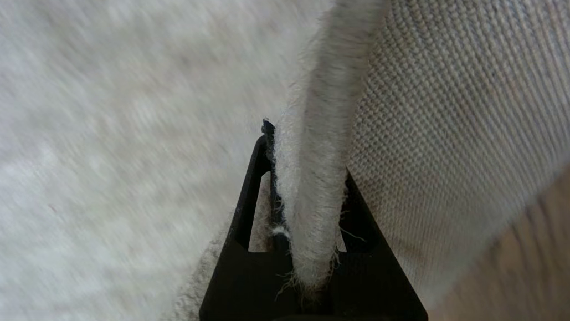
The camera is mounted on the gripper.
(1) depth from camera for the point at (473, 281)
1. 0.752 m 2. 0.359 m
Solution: 2
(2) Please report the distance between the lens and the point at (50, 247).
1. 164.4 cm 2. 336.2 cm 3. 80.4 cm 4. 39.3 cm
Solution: 4
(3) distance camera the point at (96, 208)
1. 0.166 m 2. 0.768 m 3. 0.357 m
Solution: 3
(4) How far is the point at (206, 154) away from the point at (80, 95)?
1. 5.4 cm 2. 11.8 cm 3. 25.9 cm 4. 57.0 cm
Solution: 2
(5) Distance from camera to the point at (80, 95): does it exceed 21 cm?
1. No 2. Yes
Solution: 2
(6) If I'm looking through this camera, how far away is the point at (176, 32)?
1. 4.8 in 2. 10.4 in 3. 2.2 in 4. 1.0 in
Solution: 2
